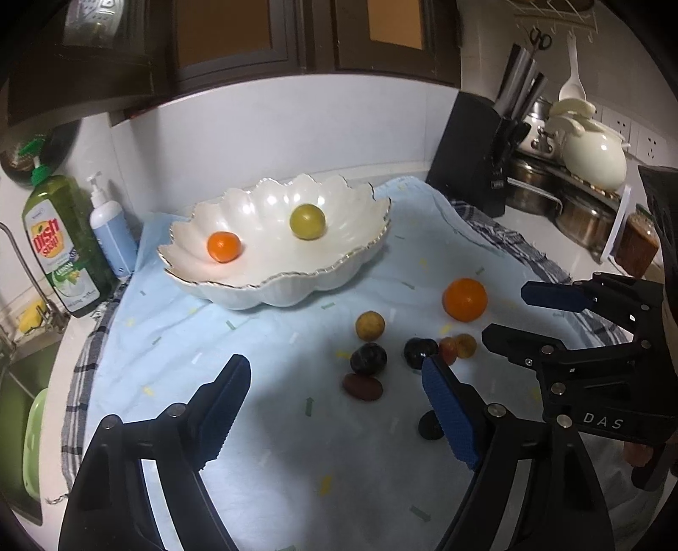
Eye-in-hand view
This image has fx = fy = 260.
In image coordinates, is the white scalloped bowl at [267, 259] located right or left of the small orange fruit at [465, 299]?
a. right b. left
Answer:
b. left
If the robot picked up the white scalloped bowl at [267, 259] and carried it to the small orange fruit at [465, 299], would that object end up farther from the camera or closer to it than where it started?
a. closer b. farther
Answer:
a. closer
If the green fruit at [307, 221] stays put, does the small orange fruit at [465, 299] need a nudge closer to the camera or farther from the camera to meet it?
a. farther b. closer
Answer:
a. farther
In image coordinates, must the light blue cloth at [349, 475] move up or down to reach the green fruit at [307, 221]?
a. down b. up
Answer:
b. up
